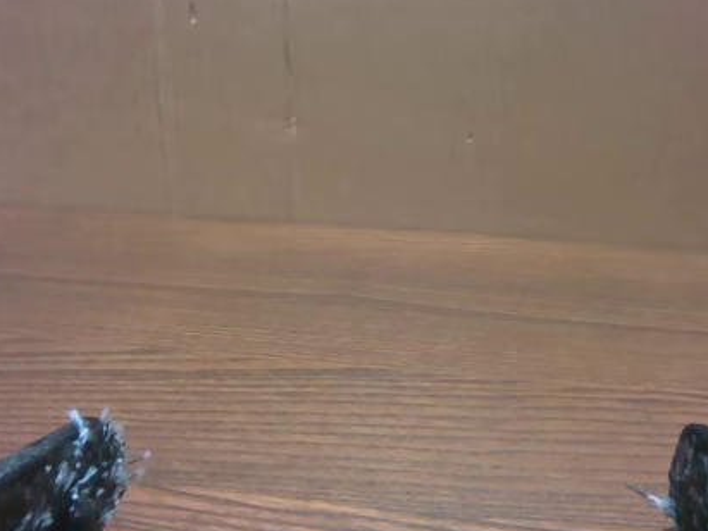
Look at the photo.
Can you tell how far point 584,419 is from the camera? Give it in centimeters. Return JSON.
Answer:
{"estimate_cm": 35.9}
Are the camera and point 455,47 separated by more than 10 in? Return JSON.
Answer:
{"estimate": true}
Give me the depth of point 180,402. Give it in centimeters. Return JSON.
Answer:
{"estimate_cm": 38.6}
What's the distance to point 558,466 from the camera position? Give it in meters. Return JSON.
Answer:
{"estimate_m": 0.326}
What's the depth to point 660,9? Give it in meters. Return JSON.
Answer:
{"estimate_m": 0.490}
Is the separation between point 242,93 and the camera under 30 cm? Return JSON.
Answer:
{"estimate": false}
